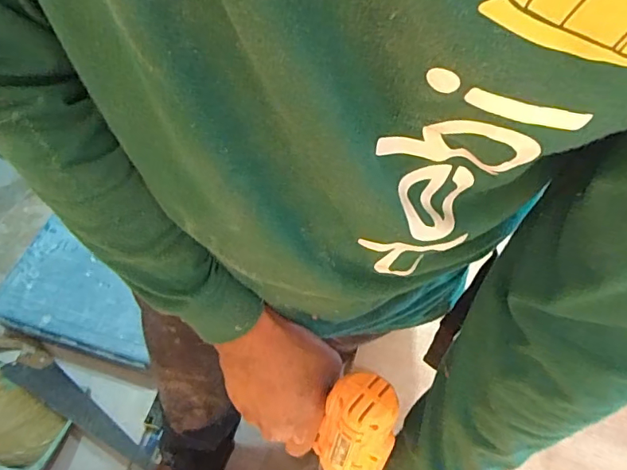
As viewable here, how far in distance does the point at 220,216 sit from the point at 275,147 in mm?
54

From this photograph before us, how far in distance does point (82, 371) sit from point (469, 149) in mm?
1253

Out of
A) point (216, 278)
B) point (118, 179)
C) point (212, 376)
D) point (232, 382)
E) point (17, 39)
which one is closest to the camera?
point (17, 39)

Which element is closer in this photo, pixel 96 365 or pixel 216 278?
pixel 216 278

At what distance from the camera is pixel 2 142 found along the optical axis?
0.884ft

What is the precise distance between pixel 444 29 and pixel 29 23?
202mm

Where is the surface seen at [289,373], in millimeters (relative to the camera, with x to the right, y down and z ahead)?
(-21, 115, 401)

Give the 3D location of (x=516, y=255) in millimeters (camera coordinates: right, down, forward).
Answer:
(141, 14, 351)

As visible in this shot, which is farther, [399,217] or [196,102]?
[399,217]

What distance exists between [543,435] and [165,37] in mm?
357

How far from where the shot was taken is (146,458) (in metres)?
1.116

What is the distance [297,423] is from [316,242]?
0.612 ft

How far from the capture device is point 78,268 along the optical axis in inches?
49.68

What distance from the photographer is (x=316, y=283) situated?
0.309m

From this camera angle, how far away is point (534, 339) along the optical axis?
0.331 meters

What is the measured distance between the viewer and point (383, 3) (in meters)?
0.175

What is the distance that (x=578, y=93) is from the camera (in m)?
0.182

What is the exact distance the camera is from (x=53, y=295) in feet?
3.951

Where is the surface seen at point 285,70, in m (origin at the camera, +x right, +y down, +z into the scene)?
(-0.011, -0.064, 0.189)

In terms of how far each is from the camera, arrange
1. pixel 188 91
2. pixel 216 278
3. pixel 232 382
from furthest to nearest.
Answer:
pixel 232 382
pixel 216 278
pixel 188 91

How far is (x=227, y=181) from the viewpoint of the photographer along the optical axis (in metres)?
0.236

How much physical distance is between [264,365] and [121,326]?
3.001 feet

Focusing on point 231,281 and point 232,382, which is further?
point 232,382
